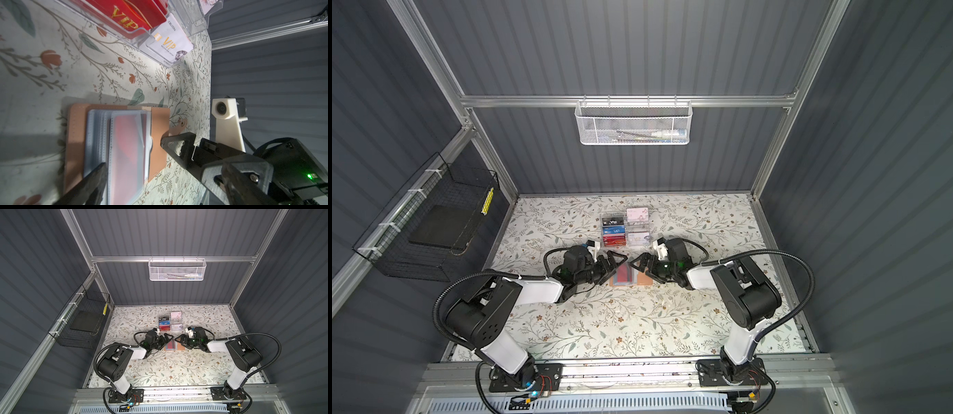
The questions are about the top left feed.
Operator: How far does the camera sit from the surface at x=102, y=121? A rough figure will do. Tell me briefly.
Robot: I'd say 10 cm.
Operator: How far does the camera sit from the surface at x=143, y=40? A rough figure will do. Tell me briefly.
Robot: I'd say 15 cm.
Operator: How far does the camera sit from the red credit card located at x=127, y=141? A rough figure will do. Tell me briefly.
Robot: I'd say 12 cm.
Operator: How far does the camera sit from the surface at x=192, y=121? A rough figure will do. Tell me briefly.
Robot: I'd say 37 cm.
Operator: How far does the camera sit from the surface at x=154, y=61? A rough figure will do. Tell me briefly.
Robot: I'd say 19 cm.
Operator: How far does the camera sit from the surface at x=50, y=161? A rough figure will do. Tell me briefly.
Robot: I'd say 8 cm.
Operator: Which is more close to camera, the surface at x=82, y=87 or the surface at x=128, y=193? Tell me briefly.
Robot: That would be the surface at x=82, y=87.
